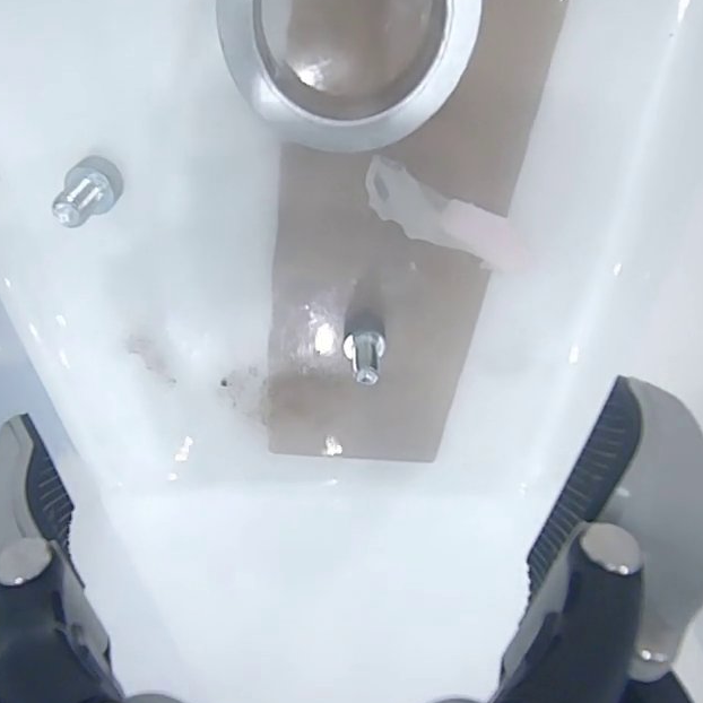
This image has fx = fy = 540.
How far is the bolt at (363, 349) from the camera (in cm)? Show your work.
True span ≈ 1.7 cm
Edge pixels: (363, 330), (363, 385)
Span in pixels = 385 − 330 = 55 px
Depth = focal length × true span ÷ span in pixels = 540 × 1.7 ÷ 55 = 16.7 cm
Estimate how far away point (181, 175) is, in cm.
13.4
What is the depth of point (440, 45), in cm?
10.5
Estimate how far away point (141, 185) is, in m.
0.136
